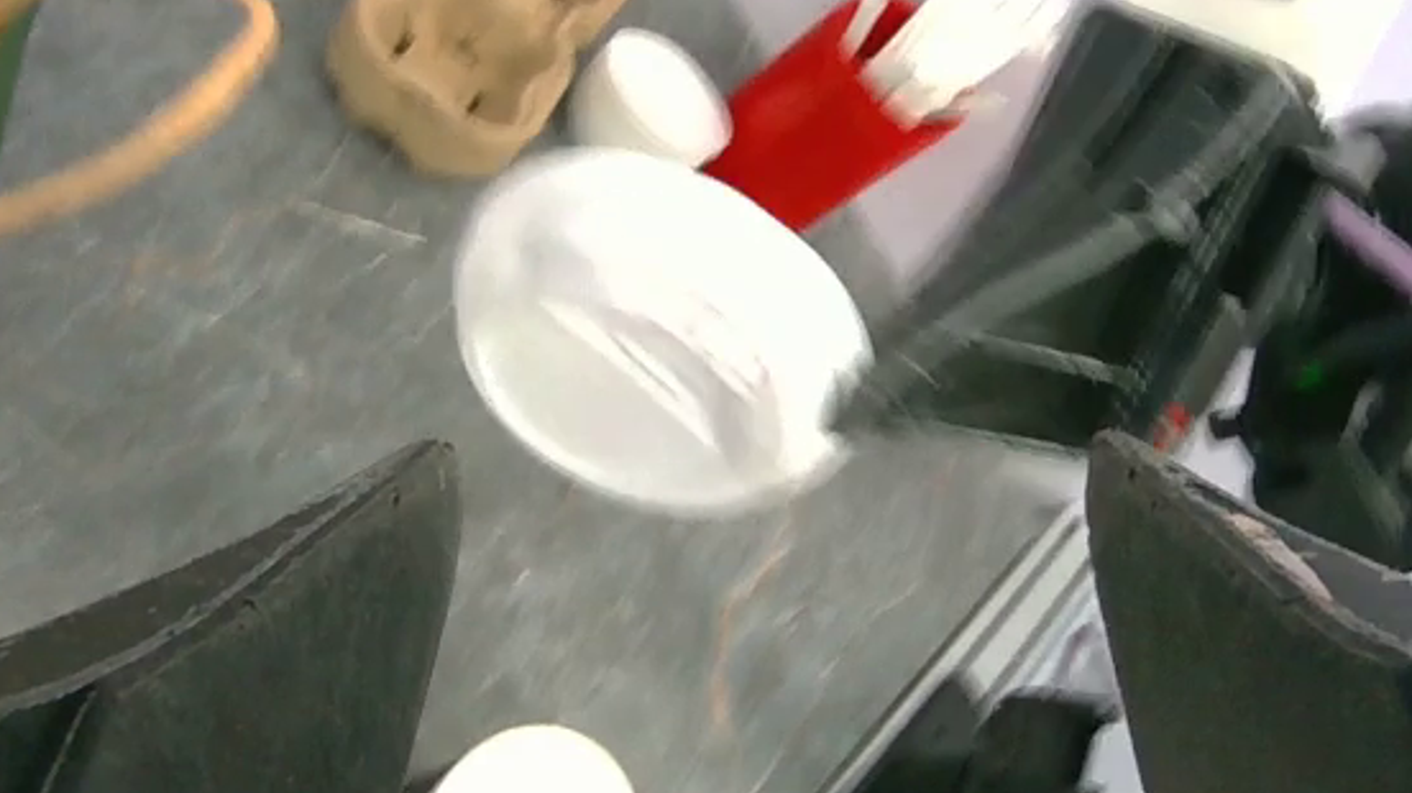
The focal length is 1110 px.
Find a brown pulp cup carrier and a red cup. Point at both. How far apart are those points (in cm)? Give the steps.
Brown pulp cup carrier: at (474, 14), depth ≈ 58.3 cm
Red cup: at (822, 141), depth ≈ 67.7 cm
Offset in the image plane ≈ 19.5 cm
Depth offset = 67.7 - 58.3 = 9.4 cm
Straight-line distance = sqrt(offset in the image plane^2 + depth offset^2) = sqrt(19.5^2 + 9.4^2) = 21.6 cm
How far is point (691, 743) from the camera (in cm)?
57.6
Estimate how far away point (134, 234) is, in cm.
48.8
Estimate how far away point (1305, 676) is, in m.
0.086
